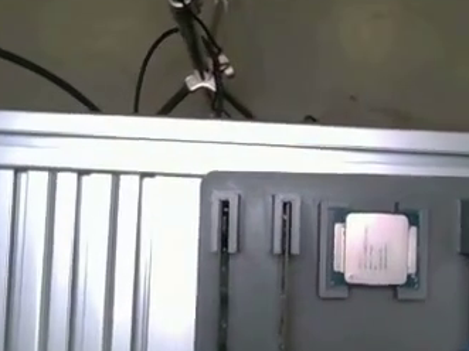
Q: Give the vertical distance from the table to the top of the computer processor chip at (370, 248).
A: Measured up from the table, the highest point of the computer processor chip at (370, 248) is at 2.3 cm.
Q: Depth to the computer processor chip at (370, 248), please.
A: Looking through the camera, the computer processor chip at (370, 248) is about 33.0 cm away.
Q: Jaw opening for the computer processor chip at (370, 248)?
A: The computer processor chip at (370, 248) has a width of 4.4 cm.
